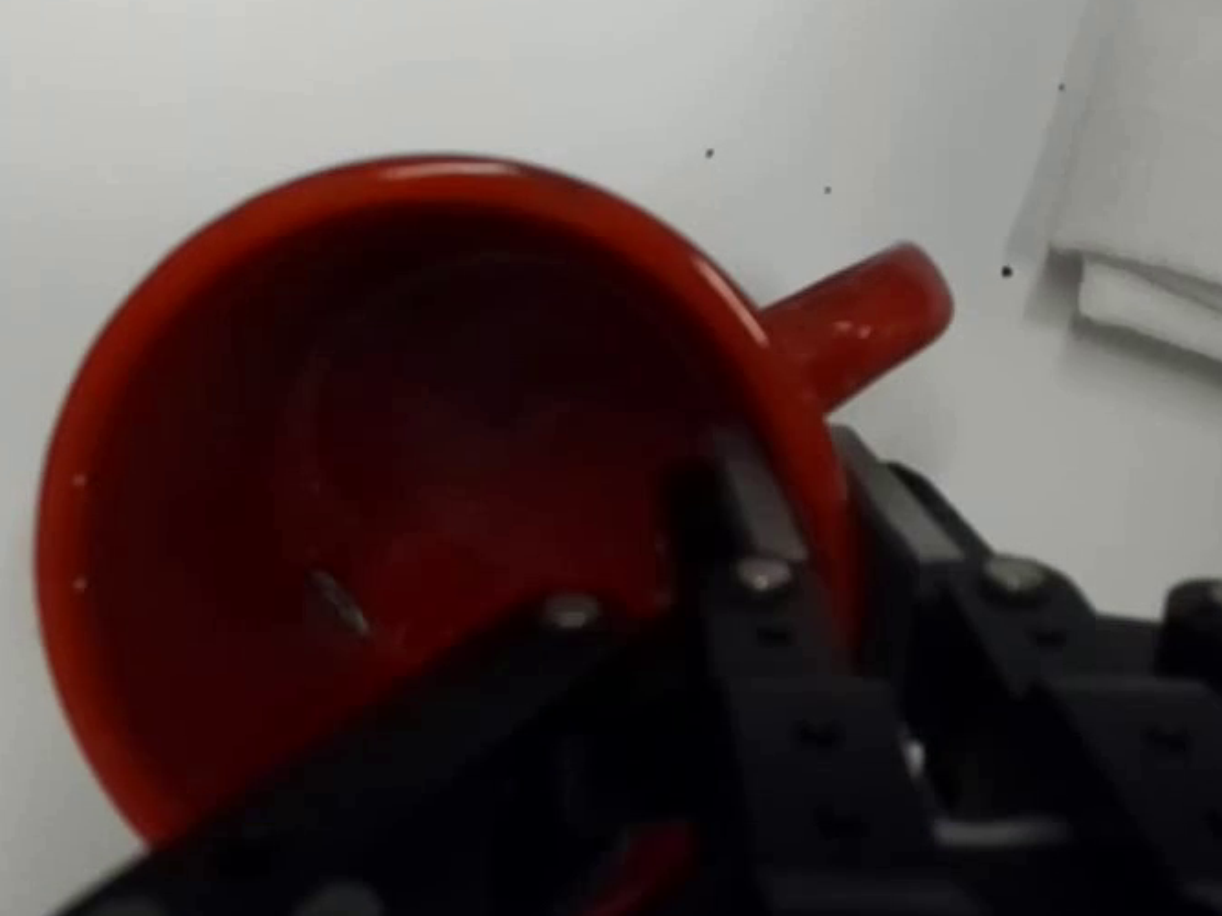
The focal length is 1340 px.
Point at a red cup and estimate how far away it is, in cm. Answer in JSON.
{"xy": [403, 383], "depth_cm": 21.1}
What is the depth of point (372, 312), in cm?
20.8
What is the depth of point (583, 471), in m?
0.211
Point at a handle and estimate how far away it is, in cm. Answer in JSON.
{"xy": [869, 316], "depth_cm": 18.4}
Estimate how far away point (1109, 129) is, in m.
0.221
